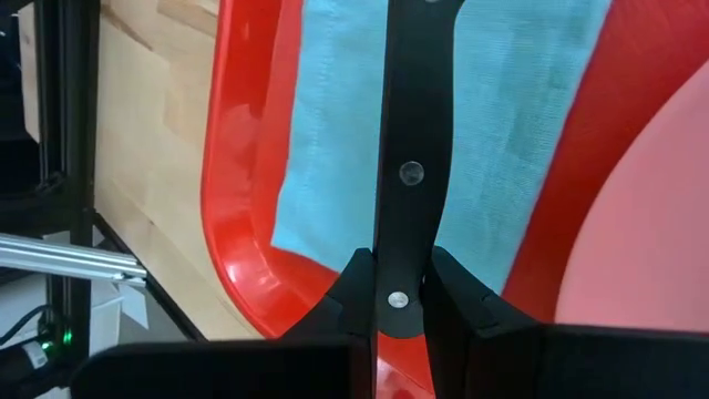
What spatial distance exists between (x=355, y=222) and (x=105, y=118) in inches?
10.78

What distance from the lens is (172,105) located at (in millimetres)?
246

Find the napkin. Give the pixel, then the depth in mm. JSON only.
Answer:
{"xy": [332, 132], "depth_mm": 163}

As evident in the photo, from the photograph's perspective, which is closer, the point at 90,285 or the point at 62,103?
the point at 62,103

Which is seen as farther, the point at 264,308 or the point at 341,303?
the point at 264,308

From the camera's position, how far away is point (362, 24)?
14.6cm

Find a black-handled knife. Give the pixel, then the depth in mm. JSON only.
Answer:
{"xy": [411, 132], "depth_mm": 83}

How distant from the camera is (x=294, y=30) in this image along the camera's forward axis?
0.173 metres

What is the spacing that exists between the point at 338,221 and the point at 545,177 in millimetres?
89

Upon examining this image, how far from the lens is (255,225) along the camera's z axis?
0.695 ft

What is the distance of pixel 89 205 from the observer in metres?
0.352

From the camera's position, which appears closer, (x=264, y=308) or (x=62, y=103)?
(x=264, y=308)

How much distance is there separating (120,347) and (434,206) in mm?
69

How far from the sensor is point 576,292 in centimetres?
10.9

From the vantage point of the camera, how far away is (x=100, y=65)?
0.974ft

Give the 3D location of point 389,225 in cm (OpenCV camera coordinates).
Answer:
(0.7, 0.6, 9.1)

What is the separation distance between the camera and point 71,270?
12.00 inches

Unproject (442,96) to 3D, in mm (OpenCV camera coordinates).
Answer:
(18, -23, 79)

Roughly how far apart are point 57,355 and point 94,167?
0.265 m
